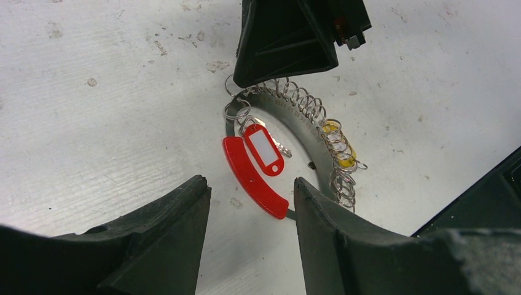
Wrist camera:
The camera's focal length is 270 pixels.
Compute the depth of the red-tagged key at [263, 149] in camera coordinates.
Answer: about 23.4 centimeters
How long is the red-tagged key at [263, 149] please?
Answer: about 5.0 centimeters
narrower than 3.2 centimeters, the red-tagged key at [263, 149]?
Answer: yes
